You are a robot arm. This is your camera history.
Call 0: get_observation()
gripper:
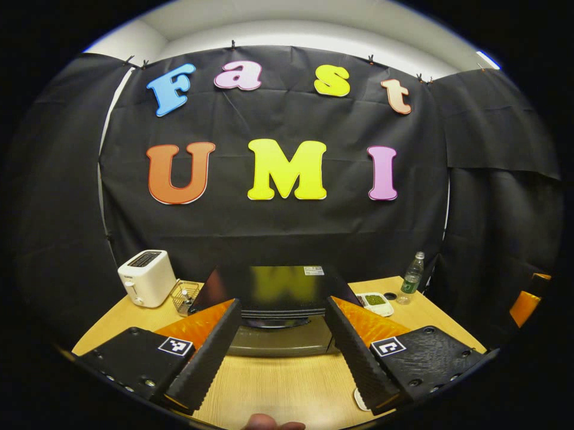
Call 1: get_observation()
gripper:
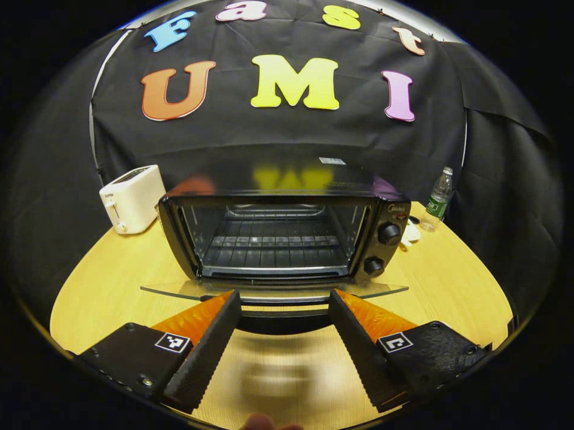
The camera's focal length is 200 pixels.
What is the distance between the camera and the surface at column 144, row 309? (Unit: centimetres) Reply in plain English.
Measured from the camera, the surface at column 144, row 309 is 21.4 centimeters away.
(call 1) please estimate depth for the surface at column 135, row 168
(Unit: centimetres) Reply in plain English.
The surface at column 135, row 168 has a depth from the camera of 55.4 centimeters.
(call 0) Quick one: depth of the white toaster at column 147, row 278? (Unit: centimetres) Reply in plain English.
The photo places the white toaster at column 147, row 278 at a depth of 41.4 centimeters.
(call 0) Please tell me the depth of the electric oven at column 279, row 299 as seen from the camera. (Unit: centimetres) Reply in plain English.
The electric oven at column 279, row 299 lies at roughly 31.4 centimeters from the camera.
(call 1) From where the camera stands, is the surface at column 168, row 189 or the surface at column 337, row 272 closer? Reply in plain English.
Looking at the surface at column 168, row 189 and the surface at column 337, row 272, what sits nearer the lens is the surface at column 337, row 272.
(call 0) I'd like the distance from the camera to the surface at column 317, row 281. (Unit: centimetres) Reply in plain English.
The distance from the camera to the surface at column 317, row 281 comes out to 38.5 centimeters.
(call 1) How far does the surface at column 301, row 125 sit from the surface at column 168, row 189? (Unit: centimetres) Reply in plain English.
The distance of the surface at column 168, row 189 from the surface at column 301, row 125 is about 54.7 centimeters.
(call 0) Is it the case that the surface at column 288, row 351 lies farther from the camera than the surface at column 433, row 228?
No
